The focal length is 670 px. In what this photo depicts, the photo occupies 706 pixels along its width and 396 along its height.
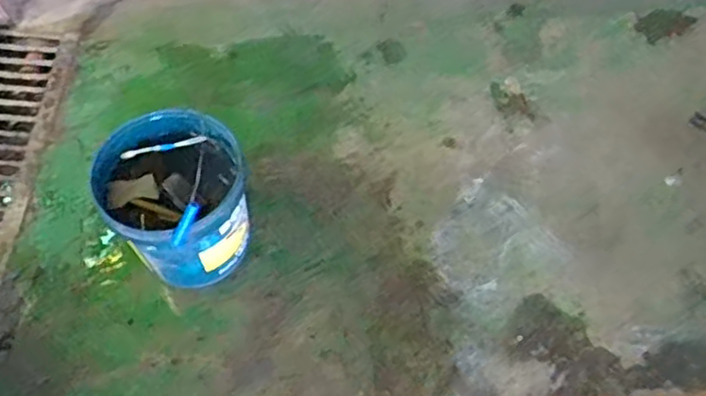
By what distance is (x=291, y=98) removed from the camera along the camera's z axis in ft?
6.006

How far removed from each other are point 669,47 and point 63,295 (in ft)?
6.600

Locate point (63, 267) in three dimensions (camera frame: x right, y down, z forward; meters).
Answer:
(-0.705, 0.169, 1.628)

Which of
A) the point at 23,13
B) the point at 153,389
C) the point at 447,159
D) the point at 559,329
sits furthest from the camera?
the point at 23,13

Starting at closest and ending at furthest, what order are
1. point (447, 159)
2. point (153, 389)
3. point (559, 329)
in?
point (153, 389) → point (559, 329) → point (447, 159)

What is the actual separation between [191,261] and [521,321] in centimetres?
76.7

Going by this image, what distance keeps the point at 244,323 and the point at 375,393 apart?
0.327 m

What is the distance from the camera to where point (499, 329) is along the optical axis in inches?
60.73

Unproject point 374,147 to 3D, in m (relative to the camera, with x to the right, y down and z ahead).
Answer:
(0.054, -0.129, 1.714)

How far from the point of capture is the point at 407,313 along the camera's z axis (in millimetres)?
1539

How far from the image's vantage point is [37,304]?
1566 mm

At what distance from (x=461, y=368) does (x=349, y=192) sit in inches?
19.99

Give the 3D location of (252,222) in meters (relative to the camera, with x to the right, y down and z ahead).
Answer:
(-0.239, 0.057, 1.592)

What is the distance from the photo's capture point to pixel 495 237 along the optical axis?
1.680 m

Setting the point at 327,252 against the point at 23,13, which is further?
the point at 23,13

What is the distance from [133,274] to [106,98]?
0.566m

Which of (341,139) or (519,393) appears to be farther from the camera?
(341,139)

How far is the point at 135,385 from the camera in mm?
1419

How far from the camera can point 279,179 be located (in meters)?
1.634

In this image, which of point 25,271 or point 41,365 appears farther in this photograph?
point 25,271

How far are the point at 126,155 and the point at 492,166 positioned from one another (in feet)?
3.024

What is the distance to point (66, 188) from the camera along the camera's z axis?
175.0 cm

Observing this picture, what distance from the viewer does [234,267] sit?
5.163ft
